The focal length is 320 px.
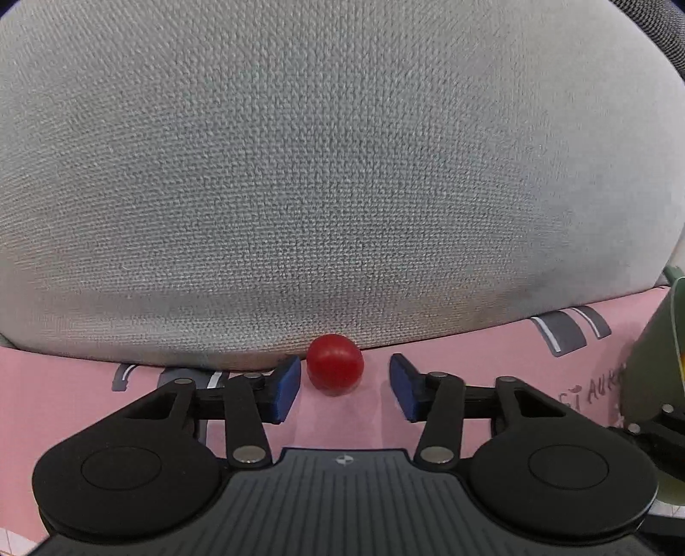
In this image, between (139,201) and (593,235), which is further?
(593,235)

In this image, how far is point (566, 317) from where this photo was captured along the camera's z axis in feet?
0.718

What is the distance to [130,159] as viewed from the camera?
0.111m

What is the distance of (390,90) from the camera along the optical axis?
0.122 metres

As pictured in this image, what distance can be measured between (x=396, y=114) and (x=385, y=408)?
15.5 cm

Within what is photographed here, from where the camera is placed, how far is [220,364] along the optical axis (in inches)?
7.20

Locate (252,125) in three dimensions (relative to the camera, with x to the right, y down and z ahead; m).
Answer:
(-0.039, -0.067, 0.119)

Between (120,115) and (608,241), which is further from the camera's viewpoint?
(608,241)

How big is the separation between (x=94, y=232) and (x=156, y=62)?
8.8 centimetres

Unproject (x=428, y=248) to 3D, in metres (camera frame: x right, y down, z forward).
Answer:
(0.046, -0.020, 0.171)

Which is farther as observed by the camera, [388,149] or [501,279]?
[501,279]

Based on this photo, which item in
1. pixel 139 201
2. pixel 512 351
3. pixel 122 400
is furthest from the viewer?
pixel 512 351

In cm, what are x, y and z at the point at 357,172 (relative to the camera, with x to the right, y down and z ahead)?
(0.6, -5.2, 14.0)

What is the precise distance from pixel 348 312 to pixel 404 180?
8.1 centimetres

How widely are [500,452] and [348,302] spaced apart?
131 mm

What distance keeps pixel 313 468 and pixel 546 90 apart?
0.207m

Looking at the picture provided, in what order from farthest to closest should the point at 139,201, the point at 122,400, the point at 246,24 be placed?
the point at 122,400 > the point at 139,201 > the point at 246,24

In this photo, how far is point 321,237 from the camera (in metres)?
0.154

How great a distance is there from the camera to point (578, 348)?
198mm

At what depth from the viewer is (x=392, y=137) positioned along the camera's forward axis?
0.134 meters

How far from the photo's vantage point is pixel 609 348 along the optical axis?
197 millimetres

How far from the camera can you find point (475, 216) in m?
0.166

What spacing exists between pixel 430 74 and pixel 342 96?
4.4 centimetres
